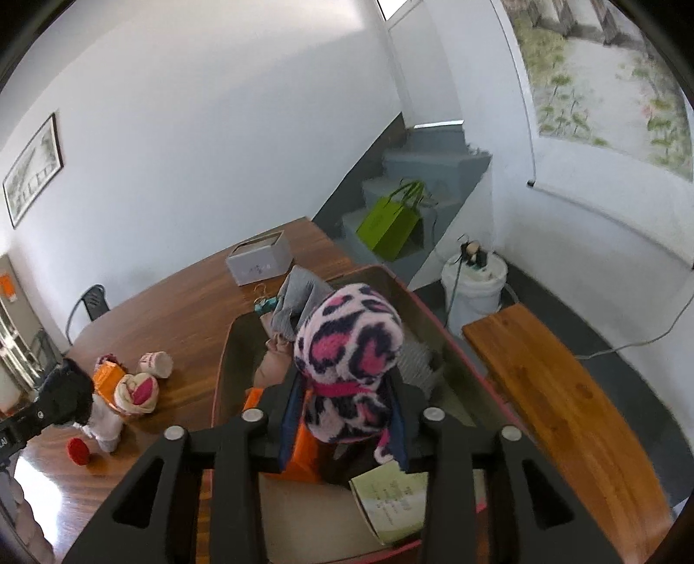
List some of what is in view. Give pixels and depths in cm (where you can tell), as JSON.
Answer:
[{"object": "small box", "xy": [391, 494], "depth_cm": 11.0}, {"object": "orange cube", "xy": [304, 455], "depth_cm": 14.0}, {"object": "bin", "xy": [455, 347]}, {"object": "leopard-print sock roll", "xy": [347, 360], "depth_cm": 8.6}]

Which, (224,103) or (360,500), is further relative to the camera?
(224,103)

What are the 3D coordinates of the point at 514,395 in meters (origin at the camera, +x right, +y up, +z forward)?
(0.378, -0.217, 0.464)

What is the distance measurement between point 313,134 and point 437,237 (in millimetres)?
1152

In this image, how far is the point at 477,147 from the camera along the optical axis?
1.04 metres

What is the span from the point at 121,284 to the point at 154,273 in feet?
1.26

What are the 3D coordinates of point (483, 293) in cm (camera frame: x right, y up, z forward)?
(57.7, 1.1, 97.0)

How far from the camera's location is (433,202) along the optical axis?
1195 millimetres

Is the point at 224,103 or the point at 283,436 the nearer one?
the point at 283,436

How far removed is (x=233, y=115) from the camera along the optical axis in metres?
1.40

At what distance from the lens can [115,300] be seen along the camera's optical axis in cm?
173.9

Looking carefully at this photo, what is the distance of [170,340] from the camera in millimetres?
409

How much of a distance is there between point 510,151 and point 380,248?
0.74 m

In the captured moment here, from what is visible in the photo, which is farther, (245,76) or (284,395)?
(245,76)

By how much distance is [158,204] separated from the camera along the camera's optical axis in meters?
1.55

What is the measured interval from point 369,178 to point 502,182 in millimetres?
1081

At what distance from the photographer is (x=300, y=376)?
0.329 ft

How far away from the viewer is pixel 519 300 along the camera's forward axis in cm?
111.0
